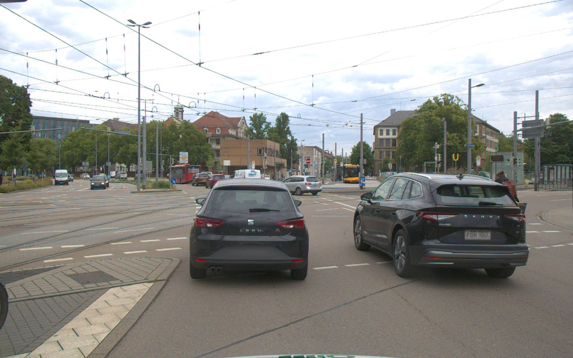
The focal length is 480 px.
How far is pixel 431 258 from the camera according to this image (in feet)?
22.0

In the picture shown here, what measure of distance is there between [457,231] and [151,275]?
14.3 feet

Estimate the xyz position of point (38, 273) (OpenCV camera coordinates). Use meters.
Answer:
(-3.98, 1.46, 7.58)

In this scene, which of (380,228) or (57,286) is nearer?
(57,286)

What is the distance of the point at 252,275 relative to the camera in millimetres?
6809

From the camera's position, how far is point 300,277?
266 inches

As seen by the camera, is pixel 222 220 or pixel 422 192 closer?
pixel 222 220

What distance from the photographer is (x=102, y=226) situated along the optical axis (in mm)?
14681

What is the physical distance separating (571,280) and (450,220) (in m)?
2.72

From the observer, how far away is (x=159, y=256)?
8748 mm

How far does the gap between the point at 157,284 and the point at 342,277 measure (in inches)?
107

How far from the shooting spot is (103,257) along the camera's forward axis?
8719 mm

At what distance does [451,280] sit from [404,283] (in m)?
0.84

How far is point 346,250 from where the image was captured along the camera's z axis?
33.1 feet

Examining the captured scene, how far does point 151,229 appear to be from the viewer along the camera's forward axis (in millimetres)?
13981

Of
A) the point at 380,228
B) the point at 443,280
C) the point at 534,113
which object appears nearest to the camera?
the point at 443,280

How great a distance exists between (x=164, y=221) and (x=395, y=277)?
1076cm

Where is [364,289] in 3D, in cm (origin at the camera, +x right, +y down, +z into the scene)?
(101, 150, 669)

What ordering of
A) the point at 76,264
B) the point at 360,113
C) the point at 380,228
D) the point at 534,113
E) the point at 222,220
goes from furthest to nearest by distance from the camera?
the point at 360,113 > the point at 534,113 > the point at 380,228 > the point at 76,264 > the point at 222,220

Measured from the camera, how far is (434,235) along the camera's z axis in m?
6.73

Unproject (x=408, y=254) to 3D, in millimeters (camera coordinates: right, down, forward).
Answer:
(1798, 1143, 7371)

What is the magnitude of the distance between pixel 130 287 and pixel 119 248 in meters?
4.11

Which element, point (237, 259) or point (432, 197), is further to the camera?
point (432, 197)
